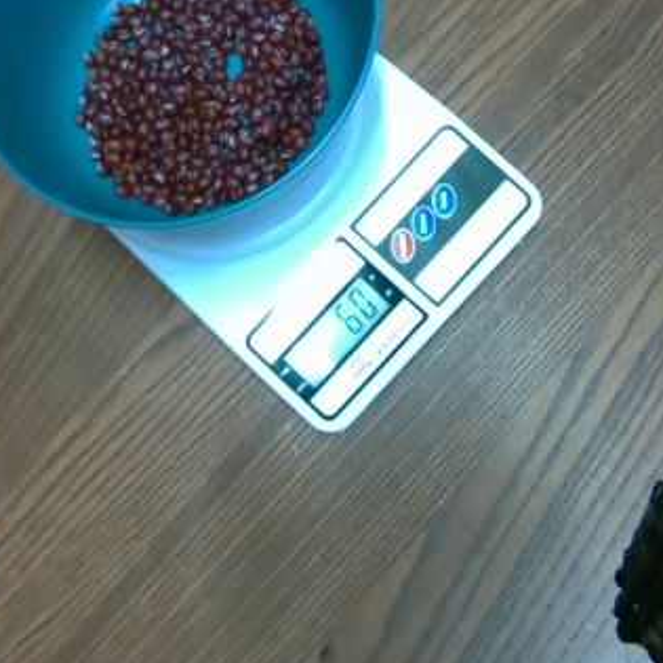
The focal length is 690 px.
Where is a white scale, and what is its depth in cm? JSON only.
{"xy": [327, 274], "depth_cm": 32.1}
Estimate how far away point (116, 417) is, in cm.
34.4
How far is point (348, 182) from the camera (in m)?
0.326
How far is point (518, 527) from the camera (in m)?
0.314
